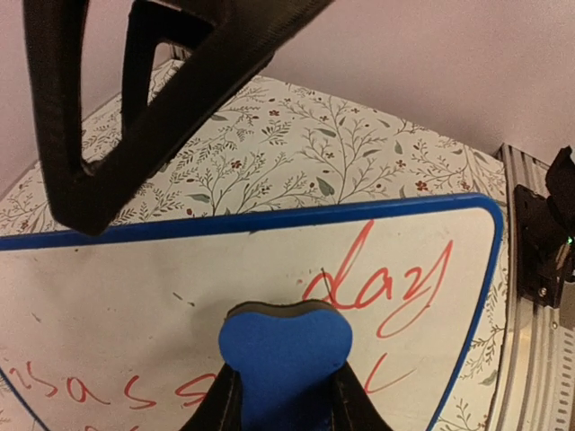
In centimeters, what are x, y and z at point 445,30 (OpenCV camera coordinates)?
(25.6, -29.0, 38.4)

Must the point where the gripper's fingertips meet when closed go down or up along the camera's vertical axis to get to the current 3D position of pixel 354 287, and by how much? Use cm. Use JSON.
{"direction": "up", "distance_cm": 2.1}

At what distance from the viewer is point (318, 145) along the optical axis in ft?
1.392

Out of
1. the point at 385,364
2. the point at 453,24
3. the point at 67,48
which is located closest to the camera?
the point at 67,48

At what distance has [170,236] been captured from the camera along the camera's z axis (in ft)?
0.339

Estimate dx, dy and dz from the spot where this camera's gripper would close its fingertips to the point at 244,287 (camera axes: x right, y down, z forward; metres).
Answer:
(-0.016, -0.023, 0.020)

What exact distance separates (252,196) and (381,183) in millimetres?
167

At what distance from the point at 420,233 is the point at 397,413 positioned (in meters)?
0.129

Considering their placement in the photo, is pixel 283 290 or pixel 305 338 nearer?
pixel 305 338

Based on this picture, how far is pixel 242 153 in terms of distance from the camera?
408 mm

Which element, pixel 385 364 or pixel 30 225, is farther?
pixel 30 225

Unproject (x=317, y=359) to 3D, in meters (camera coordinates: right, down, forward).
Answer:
(0.009, 0.042, 0.080)

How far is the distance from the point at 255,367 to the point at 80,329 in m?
0.094

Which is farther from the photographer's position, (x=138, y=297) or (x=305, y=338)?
(x=138, y=297)

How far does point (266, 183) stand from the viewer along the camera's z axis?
14.80 inches

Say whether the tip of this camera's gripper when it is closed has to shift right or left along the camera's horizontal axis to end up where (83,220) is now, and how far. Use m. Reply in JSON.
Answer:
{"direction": "left", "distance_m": 0.049}

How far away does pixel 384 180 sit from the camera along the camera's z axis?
0.388 metres

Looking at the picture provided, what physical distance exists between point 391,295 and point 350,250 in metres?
0.031

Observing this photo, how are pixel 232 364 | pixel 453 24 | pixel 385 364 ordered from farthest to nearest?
pixel 453 24 → pixel 385 364 → pixel 232 364

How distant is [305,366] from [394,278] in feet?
0.189

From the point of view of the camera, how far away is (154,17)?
0.100m

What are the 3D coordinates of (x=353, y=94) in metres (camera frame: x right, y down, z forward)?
(0.129, -0.221, 0.541)

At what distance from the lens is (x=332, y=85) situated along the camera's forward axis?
544 mm

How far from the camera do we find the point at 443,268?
0.393ft

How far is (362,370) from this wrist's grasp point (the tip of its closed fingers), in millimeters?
64

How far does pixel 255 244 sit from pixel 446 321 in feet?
0.335

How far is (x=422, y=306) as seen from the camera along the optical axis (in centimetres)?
12.6
